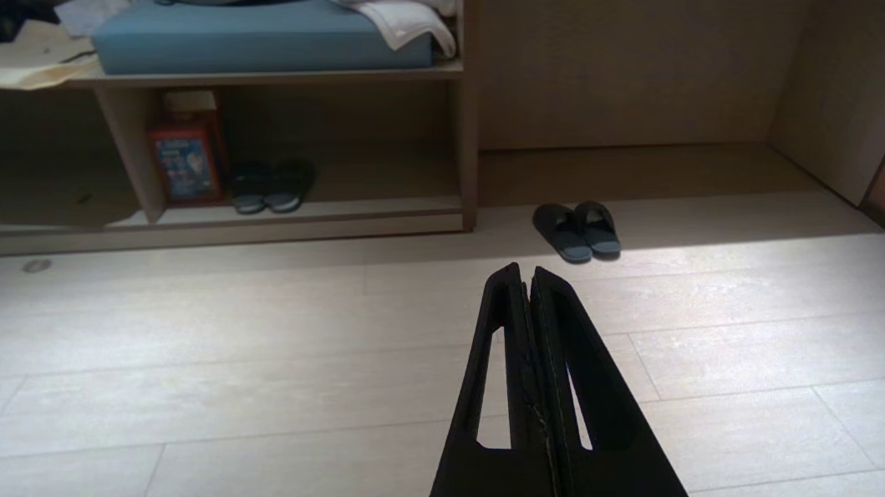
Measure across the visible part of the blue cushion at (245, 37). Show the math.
Real span ≈ 69.7 cm
Endpoints: (93, 37), (429, 37)
Apparent span = 429 - 93 = 336 px
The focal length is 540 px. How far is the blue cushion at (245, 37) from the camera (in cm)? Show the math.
Distance from the camera = focal length · real span / apparent span = 540 · 69.7 / 336 = 112.0 cm
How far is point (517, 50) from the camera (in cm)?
170.1
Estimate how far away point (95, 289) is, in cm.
124.7
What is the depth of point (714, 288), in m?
1.303
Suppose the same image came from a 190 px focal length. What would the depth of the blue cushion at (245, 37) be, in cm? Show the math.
Distance from the camera = focal length · real span / apparent span = 190 · 69.7 / 336 = 39.4 cm
